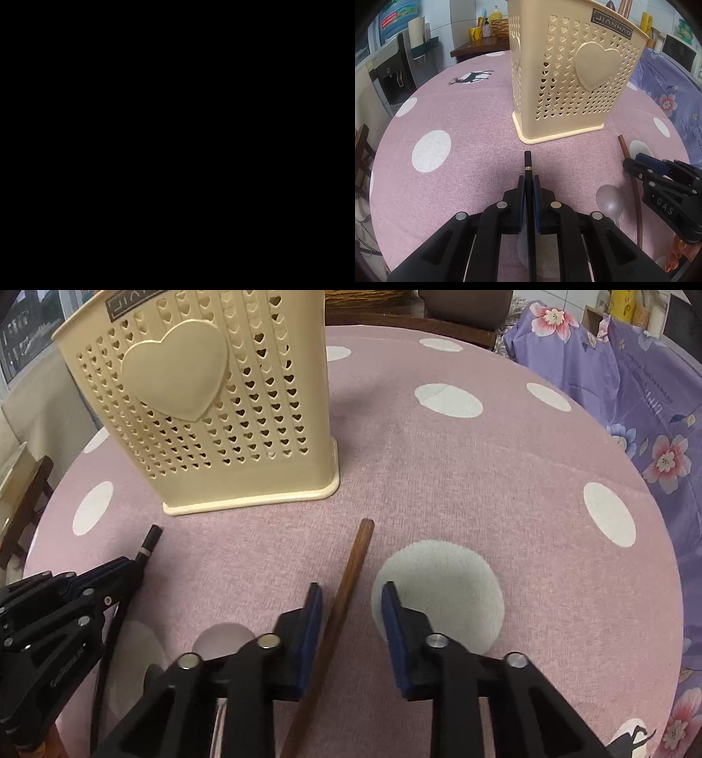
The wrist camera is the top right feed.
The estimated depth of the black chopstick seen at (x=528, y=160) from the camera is 14 centimetres.
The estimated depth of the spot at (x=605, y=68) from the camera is 9 centimetres.
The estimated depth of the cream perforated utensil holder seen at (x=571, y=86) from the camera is 11 centimetres.
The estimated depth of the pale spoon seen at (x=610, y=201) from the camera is 12 centimetres.
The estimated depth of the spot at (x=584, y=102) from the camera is 13 centimetres.
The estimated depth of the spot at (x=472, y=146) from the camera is 15 centimetres.
